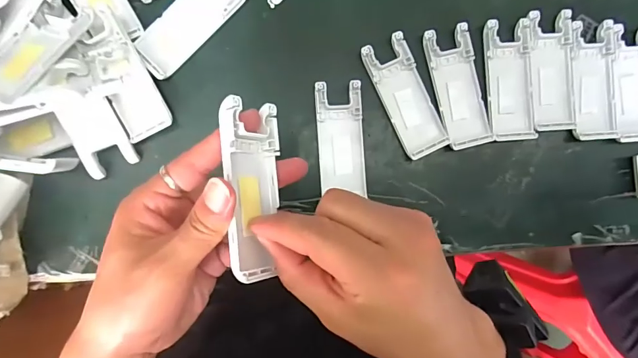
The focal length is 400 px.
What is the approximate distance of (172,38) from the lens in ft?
1.093

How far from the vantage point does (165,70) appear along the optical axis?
0.331 meters

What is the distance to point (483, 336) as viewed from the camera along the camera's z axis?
236 millimetres

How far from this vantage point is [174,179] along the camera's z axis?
230 mm

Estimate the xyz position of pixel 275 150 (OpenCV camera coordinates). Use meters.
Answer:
(-0.027, -0.018, 0.251)

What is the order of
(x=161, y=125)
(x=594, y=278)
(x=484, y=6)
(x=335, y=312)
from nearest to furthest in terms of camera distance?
(x=335, y=312), (x=161, y=125), (x=484, y=6), (x=594, y=278)

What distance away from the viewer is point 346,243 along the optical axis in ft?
0.640

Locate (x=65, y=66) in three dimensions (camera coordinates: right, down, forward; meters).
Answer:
(-0.188, -0.084, 0.297)

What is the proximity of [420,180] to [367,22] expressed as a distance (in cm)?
14.5

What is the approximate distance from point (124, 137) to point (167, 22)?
0.334ft

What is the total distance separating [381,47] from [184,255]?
236mm

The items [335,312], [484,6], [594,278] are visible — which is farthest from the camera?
[594,278]

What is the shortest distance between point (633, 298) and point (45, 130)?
0.748 metres

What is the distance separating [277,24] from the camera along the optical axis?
1.126ft

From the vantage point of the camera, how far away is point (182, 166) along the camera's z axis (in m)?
0.229

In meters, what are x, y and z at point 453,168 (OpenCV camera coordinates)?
(0.120, -0.009, 0.356)

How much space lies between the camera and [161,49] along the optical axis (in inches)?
13.04

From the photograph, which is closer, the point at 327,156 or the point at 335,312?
the point at 335,312

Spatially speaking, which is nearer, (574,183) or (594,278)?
(574,183)

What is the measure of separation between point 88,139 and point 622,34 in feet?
1.536

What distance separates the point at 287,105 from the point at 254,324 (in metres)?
0.249

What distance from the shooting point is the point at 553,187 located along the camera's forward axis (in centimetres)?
36.0

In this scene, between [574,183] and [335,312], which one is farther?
[574,183]
